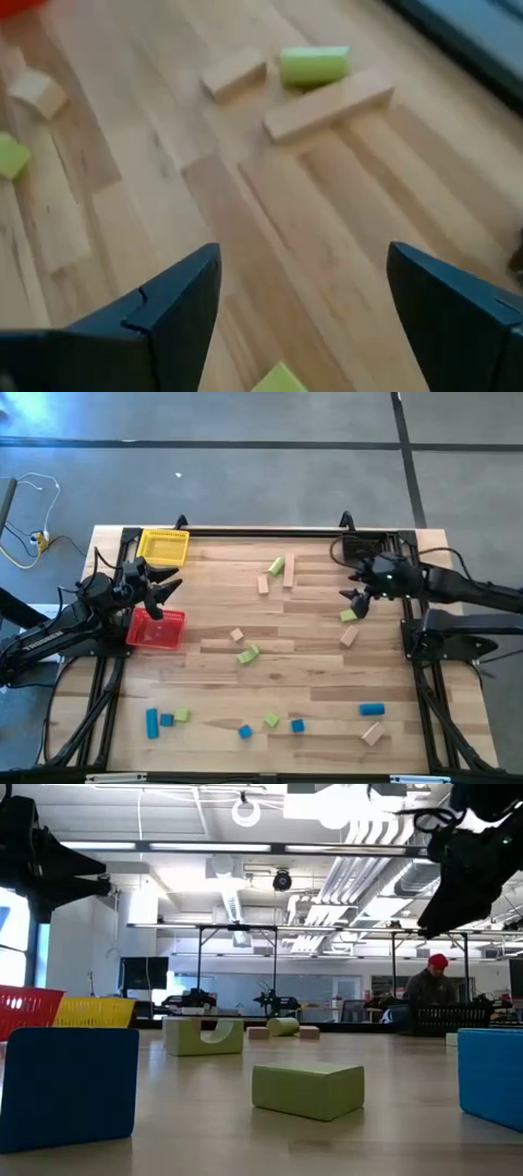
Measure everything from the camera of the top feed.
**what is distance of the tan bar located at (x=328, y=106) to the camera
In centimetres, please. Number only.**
30.8

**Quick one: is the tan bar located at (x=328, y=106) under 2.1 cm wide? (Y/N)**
N.

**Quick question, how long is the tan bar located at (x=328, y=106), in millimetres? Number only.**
118

